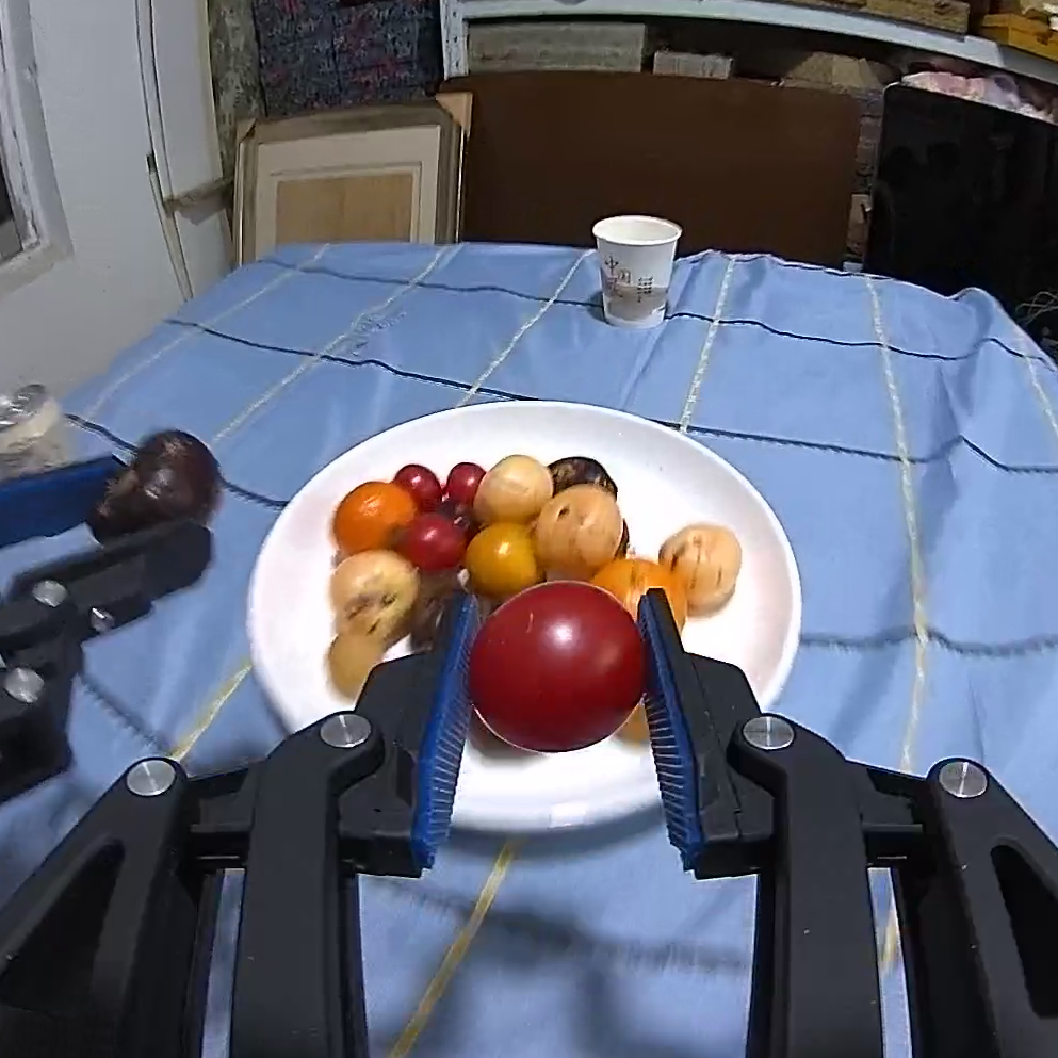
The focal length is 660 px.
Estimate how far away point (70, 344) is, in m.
1.17
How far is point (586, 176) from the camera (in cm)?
129.3
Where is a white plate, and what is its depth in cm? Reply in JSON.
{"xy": [717, 473], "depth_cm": 34.9}
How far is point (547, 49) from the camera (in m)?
1.24
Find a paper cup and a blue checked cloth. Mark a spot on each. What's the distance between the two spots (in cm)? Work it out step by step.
Paper cup: at (636, 270), depth ≈ 52.3 cm
Blue checked cloth: at (874, 464), depth ≈ 40.1 cm
Gap in the image plane ≈ 21.3 cm
Depth gap = 52.3 - 40.1 = 12.2 cm
Total distance = √(gap in the image plane² + depth gap²) = √(21.3² + 12.2²) = 24.5 cm
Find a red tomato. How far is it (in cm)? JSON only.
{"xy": [557, 665], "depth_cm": 10.4}
